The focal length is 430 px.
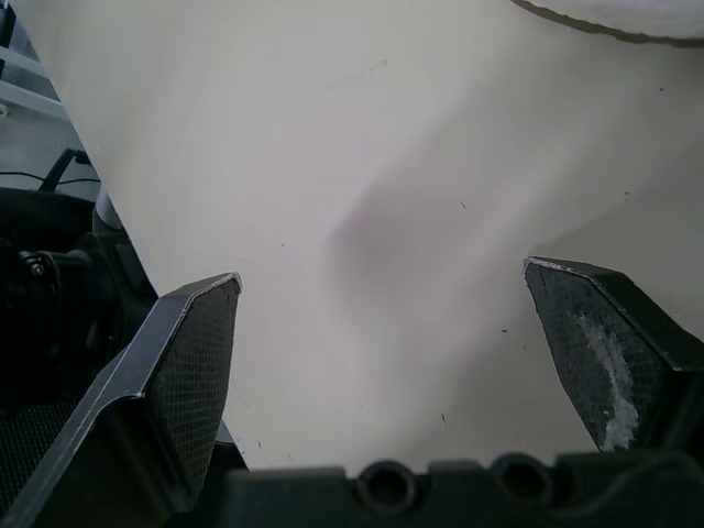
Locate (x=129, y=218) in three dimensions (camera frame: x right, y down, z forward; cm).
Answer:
(-11.1, -2.3, 21.1)

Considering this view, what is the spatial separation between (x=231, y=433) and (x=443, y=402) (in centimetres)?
8.2

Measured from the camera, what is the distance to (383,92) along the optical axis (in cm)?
13.3

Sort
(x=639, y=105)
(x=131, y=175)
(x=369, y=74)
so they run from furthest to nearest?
(x=131, y=175) > (x=369, y=74) > (x=639, y=105)

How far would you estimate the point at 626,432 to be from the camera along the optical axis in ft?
0.22

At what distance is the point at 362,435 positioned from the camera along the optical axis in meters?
0.12

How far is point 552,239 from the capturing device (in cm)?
10.1

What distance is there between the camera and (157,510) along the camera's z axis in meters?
0.06

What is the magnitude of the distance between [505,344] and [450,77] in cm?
7.5

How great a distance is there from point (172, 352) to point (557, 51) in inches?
4.33

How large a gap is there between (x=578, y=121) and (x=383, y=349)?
76mm

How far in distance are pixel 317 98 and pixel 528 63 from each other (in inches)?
2.75

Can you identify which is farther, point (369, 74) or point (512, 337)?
point (369, 74)

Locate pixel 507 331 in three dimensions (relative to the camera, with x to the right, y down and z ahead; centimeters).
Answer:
(3.7, 1.6, 10.3)

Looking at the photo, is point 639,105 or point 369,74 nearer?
point 639,105

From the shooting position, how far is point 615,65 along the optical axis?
97mm

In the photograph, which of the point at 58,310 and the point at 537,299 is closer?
the point at 537,299

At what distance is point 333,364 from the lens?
13.1 cm

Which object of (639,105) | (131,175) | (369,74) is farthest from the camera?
(131,175)

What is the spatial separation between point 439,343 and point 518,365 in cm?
2.1

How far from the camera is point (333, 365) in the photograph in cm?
13.1

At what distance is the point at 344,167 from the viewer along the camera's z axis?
0.453 feet

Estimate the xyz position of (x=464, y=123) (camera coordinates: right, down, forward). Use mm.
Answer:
(30, -39, 117)
